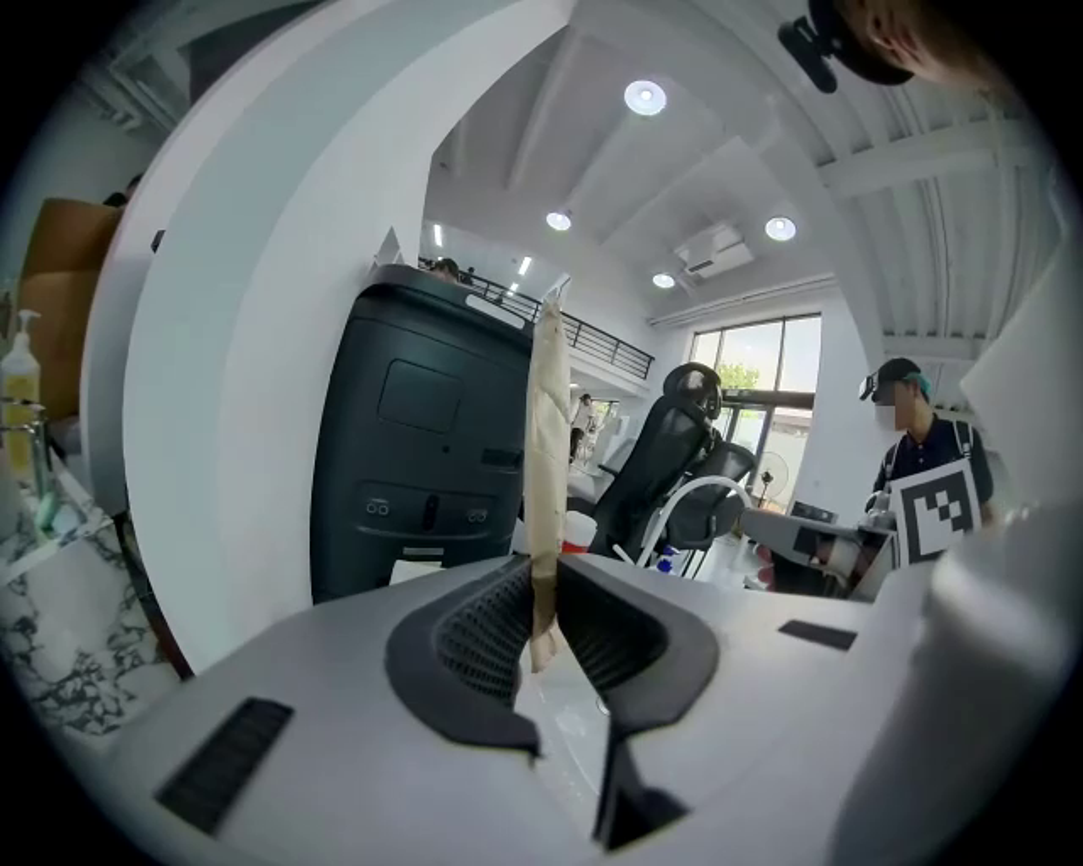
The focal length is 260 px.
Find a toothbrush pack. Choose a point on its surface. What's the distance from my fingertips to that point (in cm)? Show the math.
Where the fingertips would meet: at (558, 552), depth ~ 11.0 cm
Toothbrush pack: at (547, 442), depth ~ 10.8 cm
Forward = object depth - fingertip depth = 10.8 - 11.0 = -0.2 cm
Right of the fingertips ~ -0.5 cm
Down from the fingertips ~ -5.0 cm
Straight-line distance = sqrt(forward**2 + right**2 + down**2) = sqrt((-0.2)**2 + (-0.5)**2 + (-5.0)**2) = 5.0 cm
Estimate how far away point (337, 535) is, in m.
0.442
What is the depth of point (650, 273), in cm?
495.3
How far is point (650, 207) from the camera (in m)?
3.391
